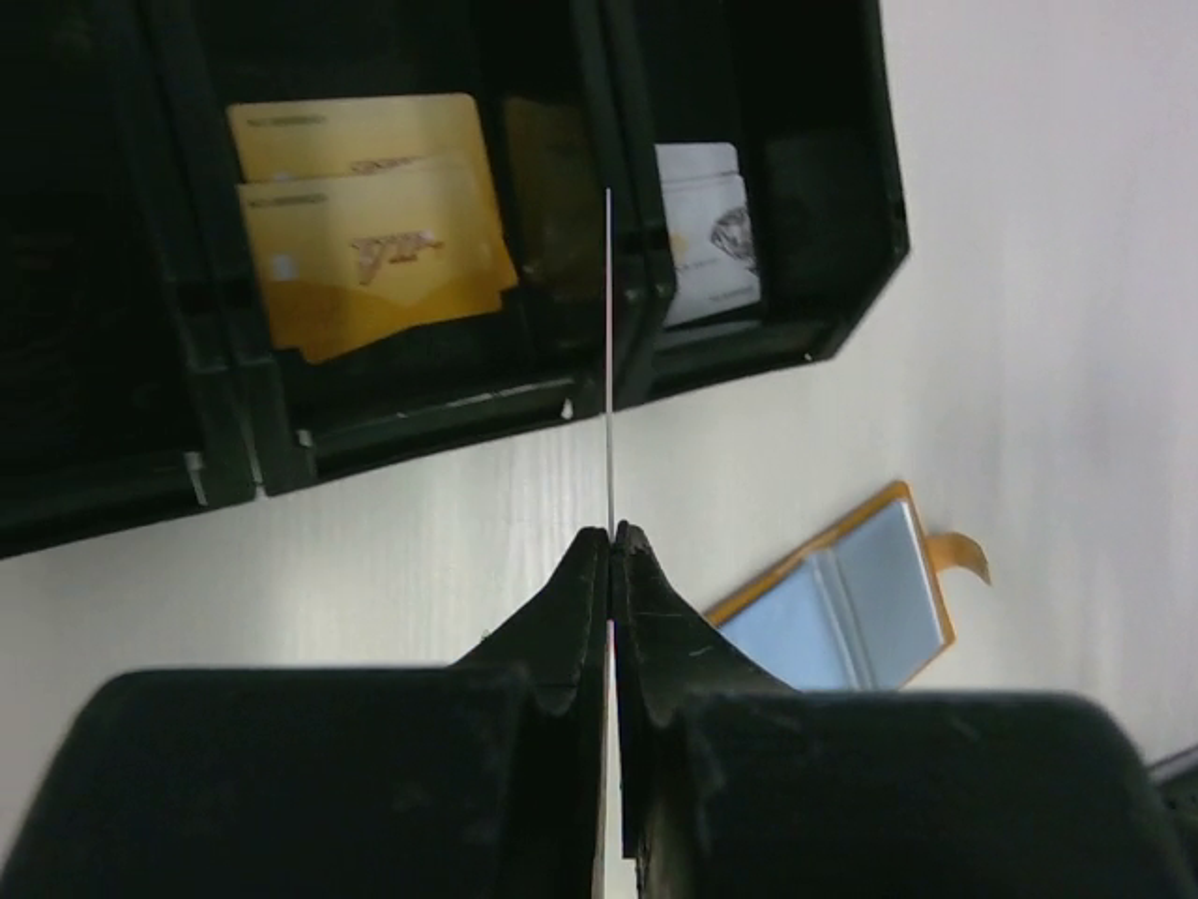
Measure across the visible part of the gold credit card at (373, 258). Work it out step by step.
Actual size ≈ 5.5 cm
Opposite edges: (357, 178), (390, 334)
Size in pixels = √((390 − 357)² + (334 − 178)²) = 159 px
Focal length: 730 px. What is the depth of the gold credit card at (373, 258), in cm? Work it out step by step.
Depth = focal length × actual size ÷ size in pixels = 730 × 5.5 ÷ 159 = 25.3 cm
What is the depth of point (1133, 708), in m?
0.52
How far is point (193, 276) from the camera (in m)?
0.17
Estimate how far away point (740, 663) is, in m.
0.08
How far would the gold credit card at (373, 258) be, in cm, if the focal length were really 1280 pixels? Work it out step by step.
Depth = focal length × actual size ÷ size in pixels = 1280 × 5.5 ÷ 159 = 44.3 cm
